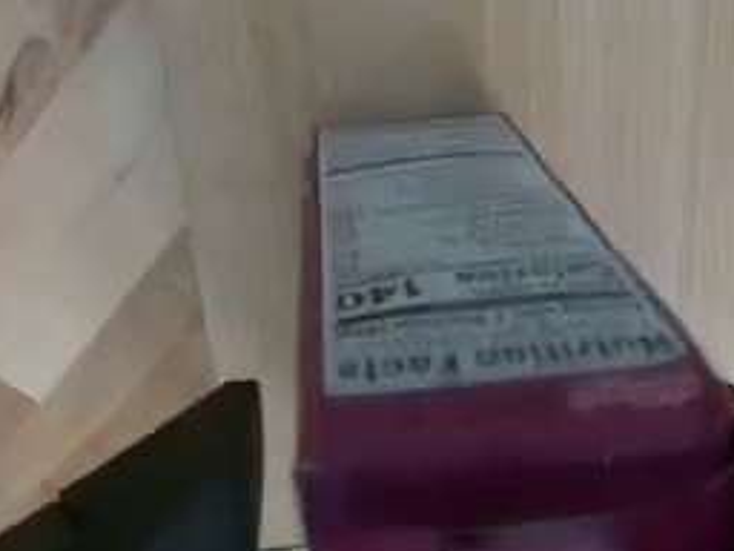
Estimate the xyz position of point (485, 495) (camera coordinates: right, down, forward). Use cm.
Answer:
(1.0, 1.9, 8.0)

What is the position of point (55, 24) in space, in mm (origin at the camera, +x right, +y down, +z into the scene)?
(-74, -60, 224)

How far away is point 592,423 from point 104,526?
0.04 m

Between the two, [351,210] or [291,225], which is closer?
[351,210]

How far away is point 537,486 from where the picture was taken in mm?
80

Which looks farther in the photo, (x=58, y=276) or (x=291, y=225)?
(x=58, y=276)

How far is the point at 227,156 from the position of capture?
19.5 cm

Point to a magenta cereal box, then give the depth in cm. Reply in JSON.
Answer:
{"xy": [514, 406], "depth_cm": 8.3}

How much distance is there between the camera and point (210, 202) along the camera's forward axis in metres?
0.20

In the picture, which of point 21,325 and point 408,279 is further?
point 21,325

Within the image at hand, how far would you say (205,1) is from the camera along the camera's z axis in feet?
0.60

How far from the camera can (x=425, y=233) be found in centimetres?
12.6

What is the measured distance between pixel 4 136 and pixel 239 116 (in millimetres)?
77

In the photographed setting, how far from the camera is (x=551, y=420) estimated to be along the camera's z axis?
82 mm

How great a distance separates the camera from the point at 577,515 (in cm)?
8.0

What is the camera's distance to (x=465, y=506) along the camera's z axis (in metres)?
0.08

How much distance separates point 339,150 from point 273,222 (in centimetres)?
3.2
